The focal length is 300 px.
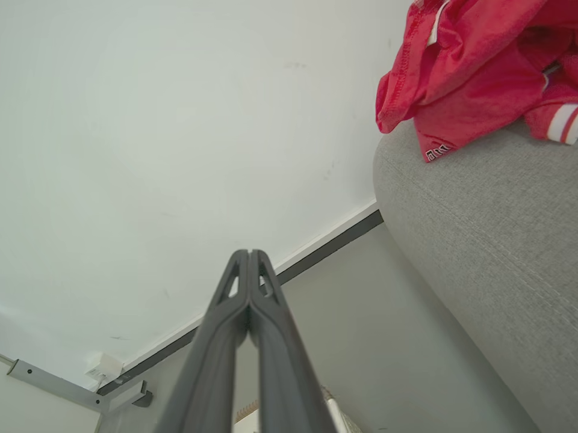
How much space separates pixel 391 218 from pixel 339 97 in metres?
0.322

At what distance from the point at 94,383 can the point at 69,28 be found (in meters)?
1.086

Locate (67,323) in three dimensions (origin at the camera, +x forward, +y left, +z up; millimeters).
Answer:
(808, 694, -334)

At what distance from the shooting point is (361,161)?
2.295ft

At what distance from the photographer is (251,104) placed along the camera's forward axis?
597 millimetres

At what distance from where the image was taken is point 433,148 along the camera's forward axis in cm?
29.8

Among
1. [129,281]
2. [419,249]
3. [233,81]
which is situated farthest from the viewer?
[129,281]

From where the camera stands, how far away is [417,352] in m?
0.525

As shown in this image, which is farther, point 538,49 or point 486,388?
point 486,388

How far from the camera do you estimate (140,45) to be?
51.5cm

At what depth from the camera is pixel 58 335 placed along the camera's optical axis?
0.828 meters

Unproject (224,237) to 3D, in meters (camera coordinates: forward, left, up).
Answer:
(0.744, 0.168, -0.055)

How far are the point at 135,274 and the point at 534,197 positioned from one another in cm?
82.0

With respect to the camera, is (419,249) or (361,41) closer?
(419,249)

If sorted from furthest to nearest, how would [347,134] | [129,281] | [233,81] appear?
[129,281] → [347,134] → [233,81]

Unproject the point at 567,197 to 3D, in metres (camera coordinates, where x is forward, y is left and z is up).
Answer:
(0.205, -0.179, 0.012)

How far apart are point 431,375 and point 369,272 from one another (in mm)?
260

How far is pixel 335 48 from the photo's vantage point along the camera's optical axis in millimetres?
575

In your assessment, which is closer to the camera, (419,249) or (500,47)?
(500,47)

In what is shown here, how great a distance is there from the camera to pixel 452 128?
269 mm

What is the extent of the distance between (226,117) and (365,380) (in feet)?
1.900

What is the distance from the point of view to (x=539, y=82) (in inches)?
8.89

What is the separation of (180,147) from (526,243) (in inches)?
23.03
